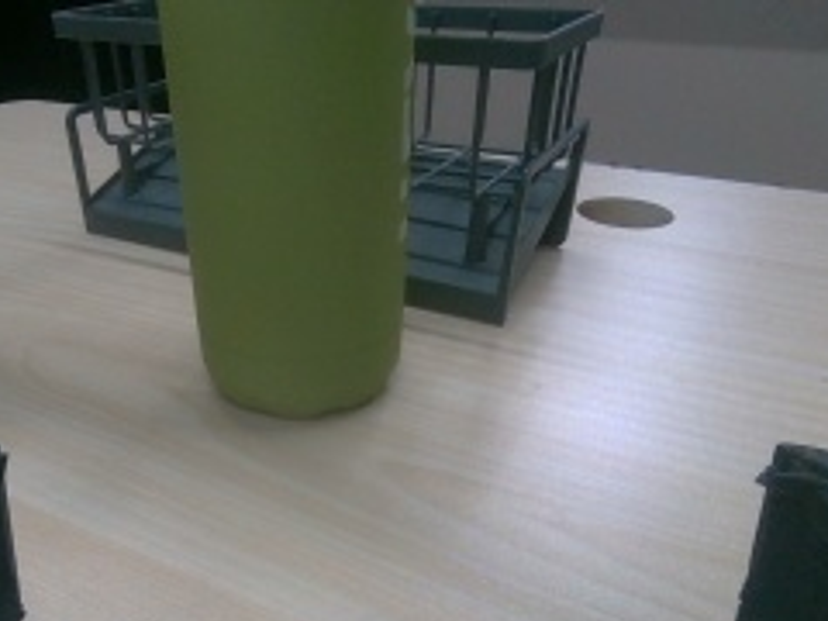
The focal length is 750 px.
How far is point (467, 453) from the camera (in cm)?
23.3
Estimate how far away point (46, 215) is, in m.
0.418
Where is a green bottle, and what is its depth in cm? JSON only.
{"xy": [288, 70], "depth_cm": 19.1}
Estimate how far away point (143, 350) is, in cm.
29.1
